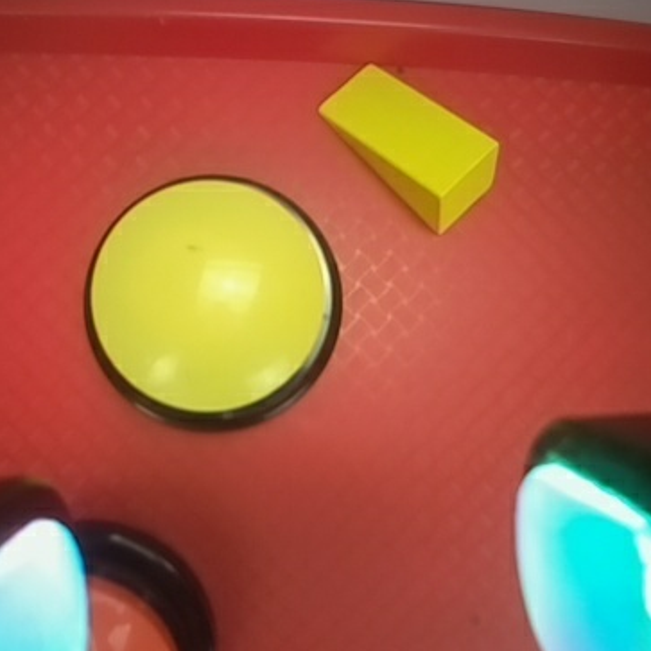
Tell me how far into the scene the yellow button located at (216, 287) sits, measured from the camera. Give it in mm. 176mm
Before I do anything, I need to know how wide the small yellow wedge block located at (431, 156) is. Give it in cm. 3.3cm
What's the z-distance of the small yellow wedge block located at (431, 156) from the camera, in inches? 8.0in
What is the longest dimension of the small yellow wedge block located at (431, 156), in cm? 6.5cm
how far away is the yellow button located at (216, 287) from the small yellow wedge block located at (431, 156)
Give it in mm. 87mm
